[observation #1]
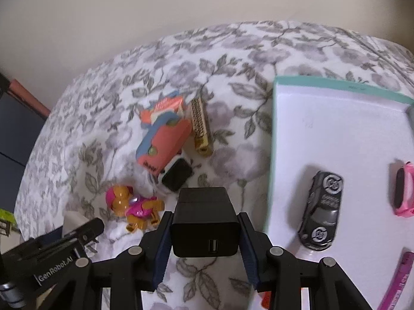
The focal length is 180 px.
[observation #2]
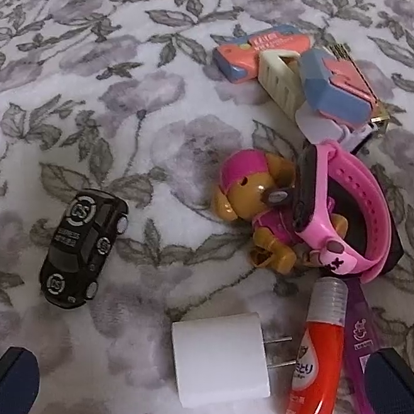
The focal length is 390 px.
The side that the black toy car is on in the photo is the left.
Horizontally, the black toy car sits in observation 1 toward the right.
